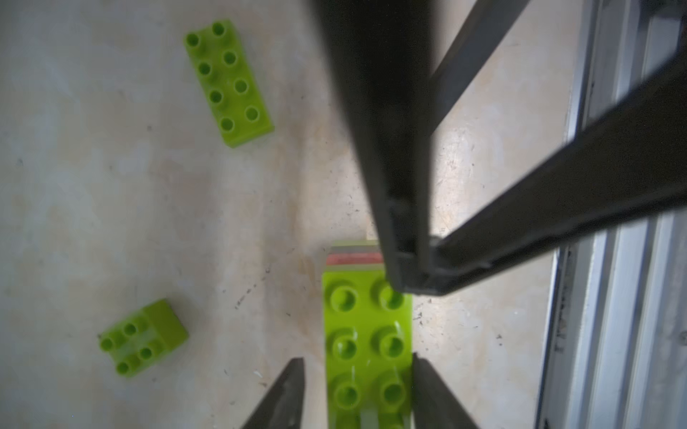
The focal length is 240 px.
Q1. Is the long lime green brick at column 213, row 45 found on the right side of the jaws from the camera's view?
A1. no

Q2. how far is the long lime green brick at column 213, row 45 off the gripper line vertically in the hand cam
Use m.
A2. up: 0.11 metres

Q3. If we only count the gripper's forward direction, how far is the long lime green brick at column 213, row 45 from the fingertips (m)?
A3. 0.10 metres

